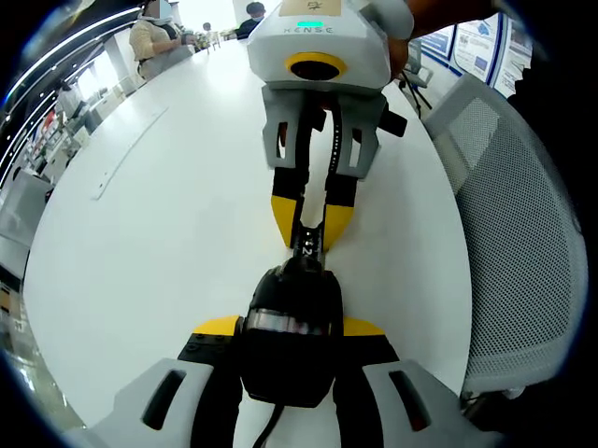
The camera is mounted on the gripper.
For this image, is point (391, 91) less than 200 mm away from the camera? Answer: no
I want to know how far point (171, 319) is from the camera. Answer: roughly 152 mm
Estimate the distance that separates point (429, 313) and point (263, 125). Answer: roughly 332 mm
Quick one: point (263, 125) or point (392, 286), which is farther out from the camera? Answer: point (263, 125)
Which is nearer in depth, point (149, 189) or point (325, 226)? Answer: point (325, 226)
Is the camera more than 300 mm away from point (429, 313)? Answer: no
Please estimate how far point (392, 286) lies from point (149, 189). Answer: roughly 334 mm
